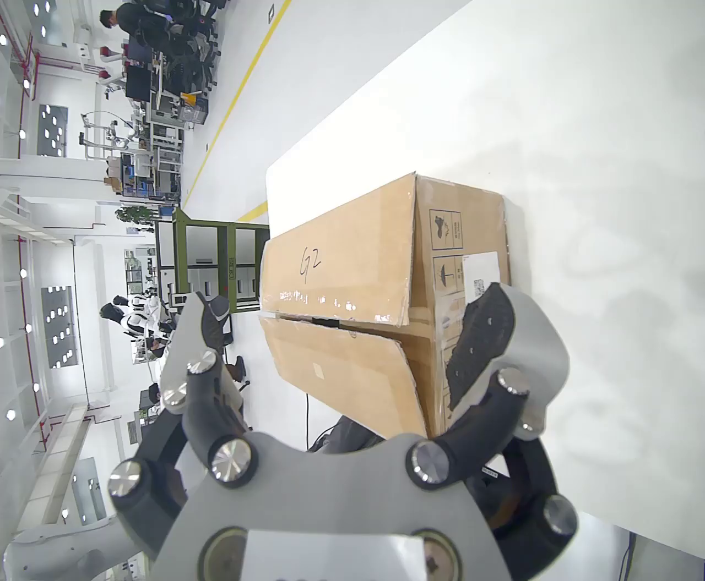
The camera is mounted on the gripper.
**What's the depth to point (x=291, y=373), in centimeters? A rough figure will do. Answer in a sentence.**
Measured from the camera, point (x=291, y=373) is 39 cm away.

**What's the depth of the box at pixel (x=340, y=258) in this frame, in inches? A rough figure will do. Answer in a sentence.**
The depth of the box at pixel (x=340, y=258) is 11 in.

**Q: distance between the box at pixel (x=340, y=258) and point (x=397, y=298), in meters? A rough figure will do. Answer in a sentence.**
The estimated distance from point (x=397, y=298) to the box at pixel (x=340, y=258) is 0.09 m.

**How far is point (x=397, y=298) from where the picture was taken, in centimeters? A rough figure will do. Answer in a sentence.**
Along the camera's viewing axis, point (x=397, y=298) is 20 cm out.

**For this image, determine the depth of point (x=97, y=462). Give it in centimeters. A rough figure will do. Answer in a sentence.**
Point (x=97, y=462) has a depth from the camera of 441 cm.

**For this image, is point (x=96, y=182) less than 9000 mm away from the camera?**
Yes

